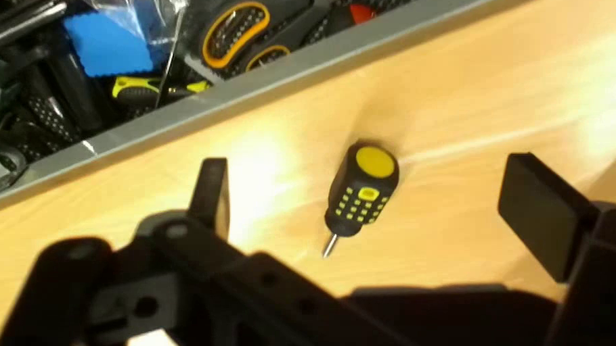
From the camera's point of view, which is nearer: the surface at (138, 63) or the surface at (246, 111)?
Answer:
Between the surface at (138, 63) and the surface at (246, 111), the one closer to the camera is the surface at (246, 111).
